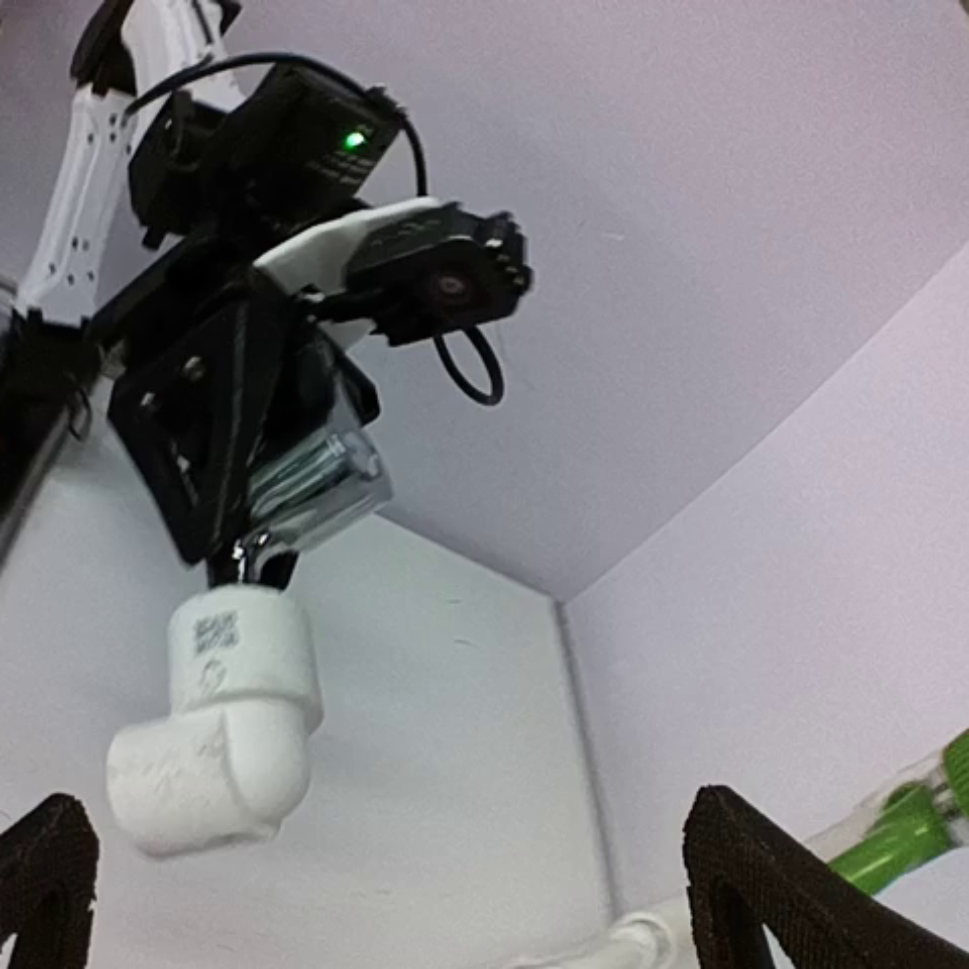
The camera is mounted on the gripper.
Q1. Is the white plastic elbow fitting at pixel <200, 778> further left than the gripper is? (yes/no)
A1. Yes.

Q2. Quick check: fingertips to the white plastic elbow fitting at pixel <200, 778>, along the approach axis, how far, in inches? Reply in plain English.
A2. The white plastic elbow fitting at pixel <200, 778> lies ahead of the gripper tips, along the gripper axis, by 1.2 in.

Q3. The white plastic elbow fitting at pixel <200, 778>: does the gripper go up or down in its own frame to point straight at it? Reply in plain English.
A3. For pointing at the white plastic elbow fitting at pixel <200, 778>, the required vertical shift in gripper coordinates is down.

